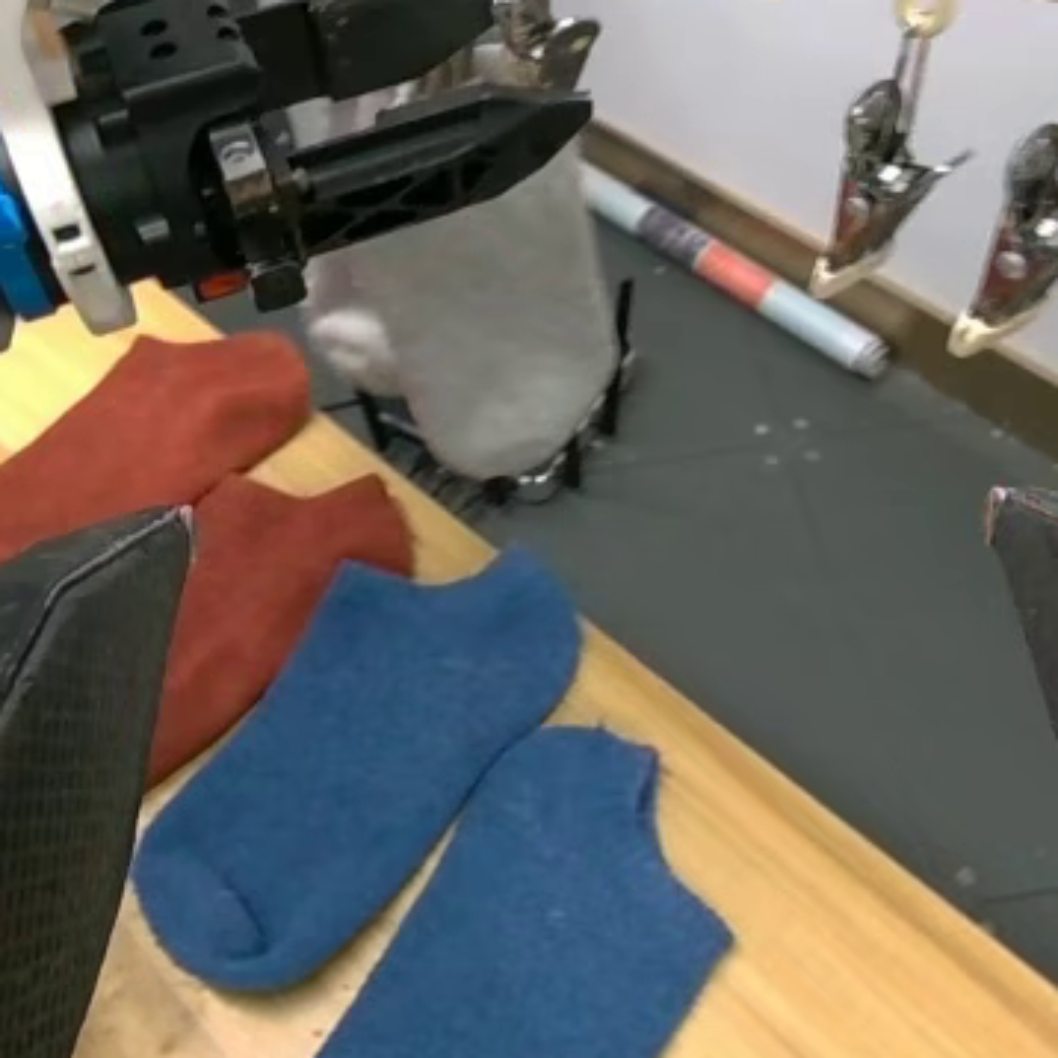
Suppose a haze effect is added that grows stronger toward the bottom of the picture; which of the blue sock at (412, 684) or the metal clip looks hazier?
the blue sock
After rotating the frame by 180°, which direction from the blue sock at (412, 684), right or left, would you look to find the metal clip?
left
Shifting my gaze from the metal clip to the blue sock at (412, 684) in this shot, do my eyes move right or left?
left
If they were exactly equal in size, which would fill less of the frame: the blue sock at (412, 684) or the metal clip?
the blue sock
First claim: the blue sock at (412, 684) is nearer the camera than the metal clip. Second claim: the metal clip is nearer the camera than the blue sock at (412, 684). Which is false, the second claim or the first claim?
the first claim
